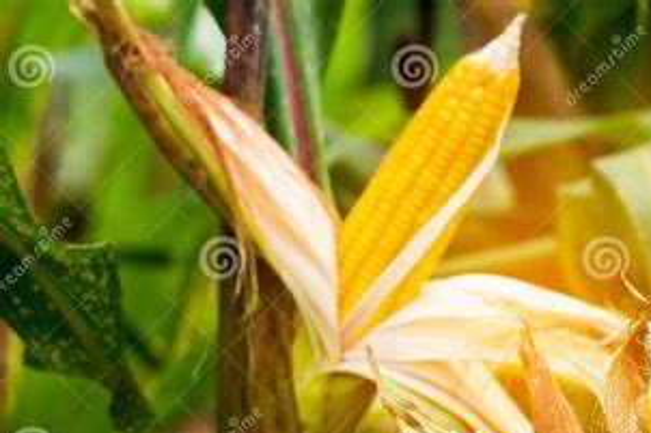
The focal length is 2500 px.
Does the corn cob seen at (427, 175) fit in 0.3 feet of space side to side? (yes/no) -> yes
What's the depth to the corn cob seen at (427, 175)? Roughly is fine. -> 4 feet
